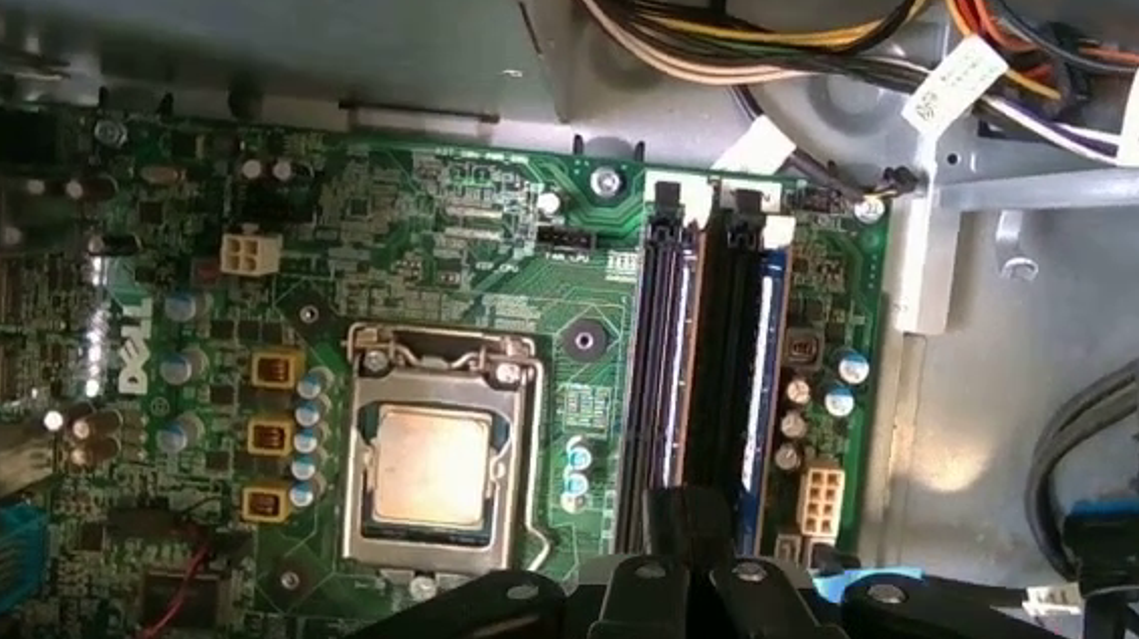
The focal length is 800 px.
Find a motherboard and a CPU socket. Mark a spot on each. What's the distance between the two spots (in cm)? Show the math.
Motherboard: at (339, 373), depth ≈ 21.5 cm
CPU socket: at (446, 430), depth ≈ 21.4 cm
Offset across the image ≈ 3.3 cm
Depth offset = 21.5 - 21.4 = 0.1 cm
Distance = sqrt(offset across the image^2 + depth offset^2) = sqrt(3.3^2 + 0.1^2) = 3.3 cm
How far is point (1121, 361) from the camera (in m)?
0.241
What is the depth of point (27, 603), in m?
0.219
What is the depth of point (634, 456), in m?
0.214
